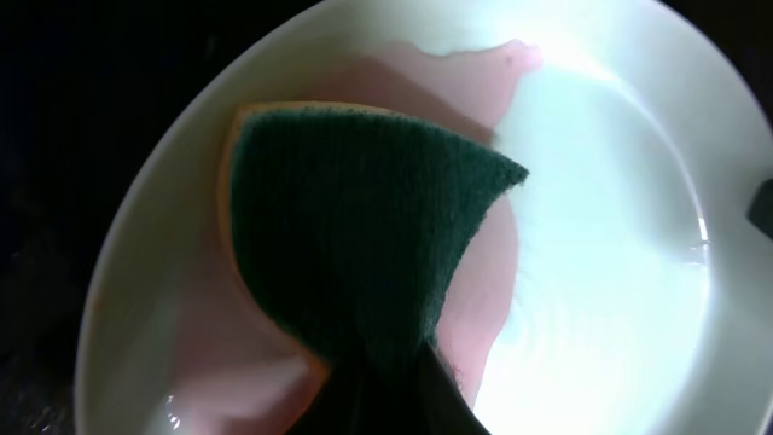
distance from camera to the dark green sponge at pixel (366, 189) = 0.088 metres
width across the dark green sponge at pixel (366, 189) = 0.057 metres
